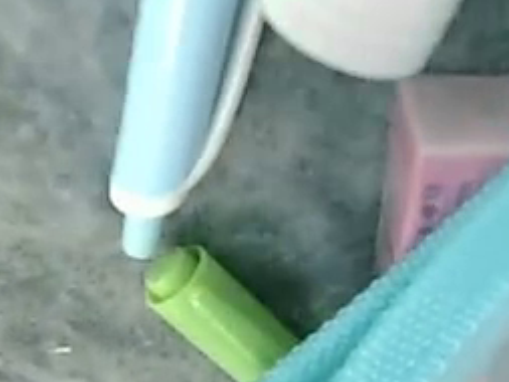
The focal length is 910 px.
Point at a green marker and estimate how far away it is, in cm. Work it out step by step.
Pixel: (218, 316)
Edges: (157, 258), (270, 367)
Apparent size = sqrt((270 - 157)^2 + (367 - 258)^2) = 157 px
Actual size: about 2.3 cm
Distance = focal length * actual size / apparent size = 910 * 2.3 / 157 = 13.3 cm
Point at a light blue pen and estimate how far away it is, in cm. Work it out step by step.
Pixel: (198, 7)
Edges: (137, 20), (258, 40)
Apparent size = sqrt((258 - 137)^2 + (40 - 20)^2) = 123 px
Actual size: about 1.4 cm
Distance = focal length * actual size / apparent size = 910 * 1.4 / 123 = 10.4 cm
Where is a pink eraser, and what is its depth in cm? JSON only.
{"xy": [455, 157], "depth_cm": 10.4}
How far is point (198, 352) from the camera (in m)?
0.145
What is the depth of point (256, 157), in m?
0.119
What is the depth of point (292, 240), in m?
0.128
